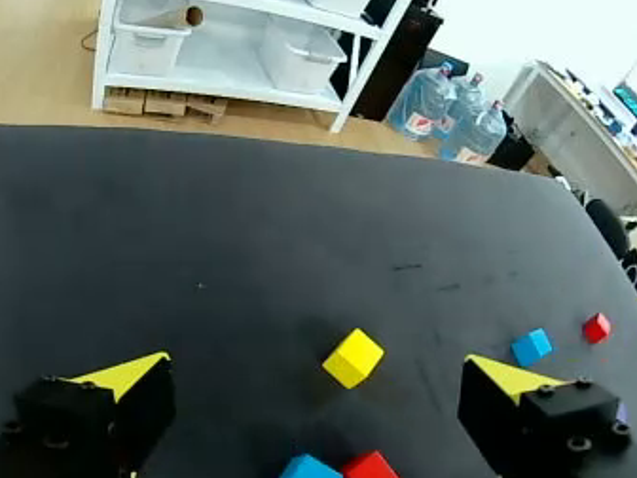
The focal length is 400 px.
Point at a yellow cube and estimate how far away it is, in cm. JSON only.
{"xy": [359, 353], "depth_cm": 28.8}
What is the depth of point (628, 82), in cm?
234.4
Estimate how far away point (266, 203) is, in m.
0.396
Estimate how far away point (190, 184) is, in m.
0.372
